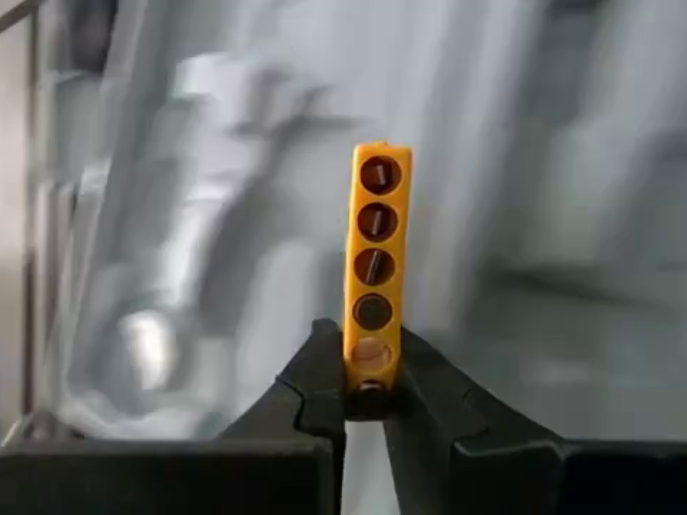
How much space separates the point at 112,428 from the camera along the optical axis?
0.545 ft

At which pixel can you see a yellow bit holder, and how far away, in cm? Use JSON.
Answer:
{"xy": [377, 265], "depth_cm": 8.0}

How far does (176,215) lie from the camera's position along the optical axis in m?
0.181

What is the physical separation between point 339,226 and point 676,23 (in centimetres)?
9.6

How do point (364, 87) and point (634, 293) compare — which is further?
point (364, 87)

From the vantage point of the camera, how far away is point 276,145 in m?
0.163

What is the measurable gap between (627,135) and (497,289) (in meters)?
0.046

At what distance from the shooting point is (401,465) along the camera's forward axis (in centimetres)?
7.9

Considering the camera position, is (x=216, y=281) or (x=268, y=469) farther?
(x=216, y=281)

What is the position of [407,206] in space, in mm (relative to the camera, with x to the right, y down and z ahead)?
(10, -8, 78)

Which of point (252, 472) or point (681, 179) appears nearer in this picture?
point (252, 472)

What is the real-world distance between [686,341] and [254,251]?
0.409ft

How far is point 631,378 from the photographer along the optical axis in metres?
0.108

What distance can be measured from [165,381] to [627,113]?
165mm

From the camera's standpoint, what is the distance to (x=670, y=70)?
0.340 ft

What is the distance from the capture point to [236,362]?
16.5 cm

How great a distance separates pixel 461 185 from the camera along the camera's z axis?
0.409 feet

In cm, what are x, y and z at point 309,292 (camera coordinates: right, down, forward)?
(-1.1, 1.2, 15.3)
